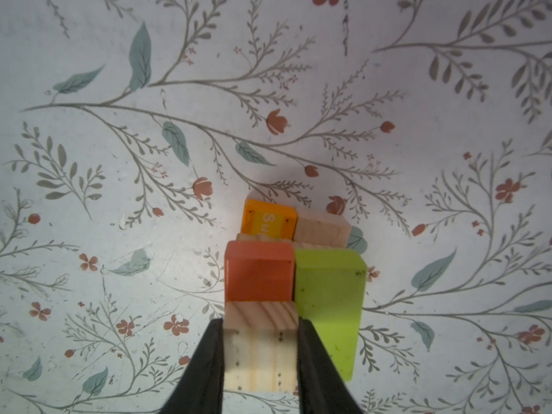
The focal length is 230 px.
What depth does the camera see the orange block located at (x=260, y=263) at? Around 0.095 m
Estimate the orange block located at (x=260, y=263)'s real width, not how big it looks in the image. Around 0.029 m
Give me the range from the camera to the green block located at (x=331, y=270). Around 0.096 m
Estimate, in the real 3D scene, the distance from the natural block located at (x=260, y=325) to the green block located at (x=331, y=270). Around 0.035 m
